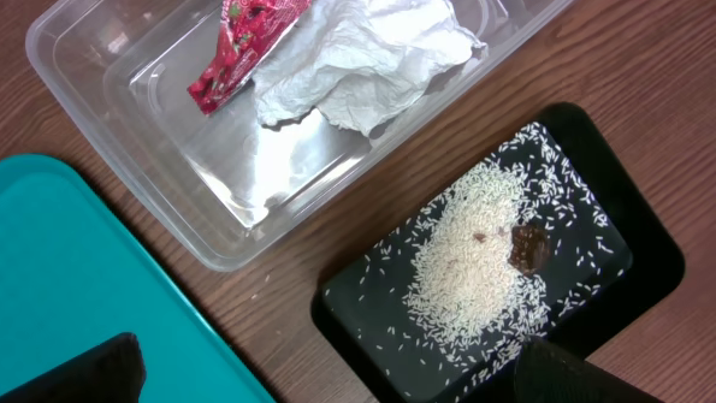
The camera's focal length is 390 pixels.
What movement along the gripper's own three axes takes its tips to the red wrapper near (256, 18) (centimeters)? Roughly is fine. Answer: 5 cm left, 8 cm up and 25 cm forward.
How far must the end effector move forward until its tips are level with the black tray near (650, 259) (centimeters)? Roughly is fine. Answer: 23 cm.
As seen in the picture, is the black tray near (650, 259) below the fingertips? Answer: No.
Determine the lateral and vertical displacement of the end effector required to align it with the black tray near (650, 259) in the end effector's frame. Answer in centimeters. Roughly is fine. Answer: 29 cm right and 11 cm down.
